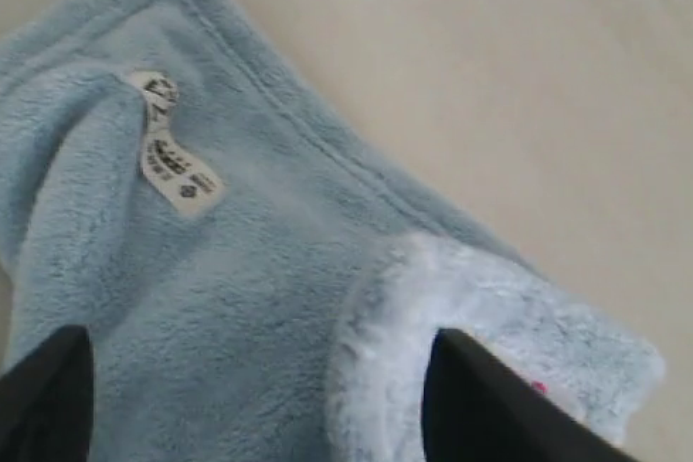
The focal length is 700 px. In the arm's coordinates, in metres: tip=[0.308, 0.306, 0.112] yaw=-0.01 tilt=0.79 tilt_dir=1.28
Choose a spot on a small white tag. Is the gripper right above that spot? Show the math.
Small white tag: at (183, 177)
Spot straight below the gripper: (170, 417)
Error right in the image ≈ 0.000 m
Error up in the image ≈ 0.081 m
Image right, in the arm's axes = (cos(yaw), sin(yaw)) = (cos(-0.01), sin(-0.01)) = (1.000, -0.010)
Image up, in the arm's axes = (-sin(yaw), cos(yaw)) = (0.010, 1.000)
Move = error right × image right + error up × image up = 0.000 × (1.000, -0.010) + 0.081 × (0.010, 1.000) = (0.001, 0.081) m
New position = tip + move = (0.308, 0.306) + (0.001, 0.081) = (0.309, 0.387) m
Distance to move = √(0.001² + 0.081²) = 0.081 m
Lined up (within 0.02 m)? 0.081 ≥ 0.02, so no
